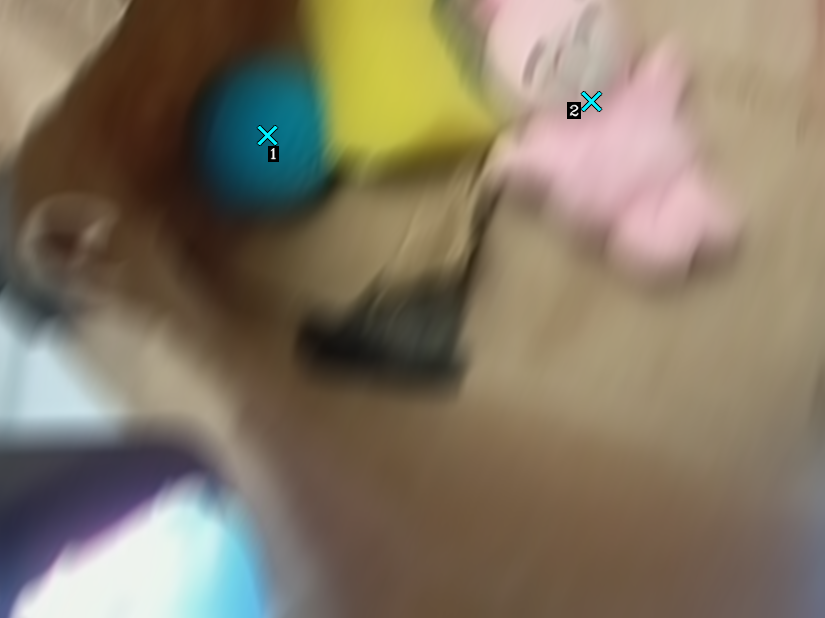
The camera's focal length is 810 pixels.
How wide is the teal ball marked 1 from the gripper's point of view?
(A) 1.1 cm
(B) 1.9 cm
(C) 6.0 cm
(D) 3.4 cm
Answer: (D)
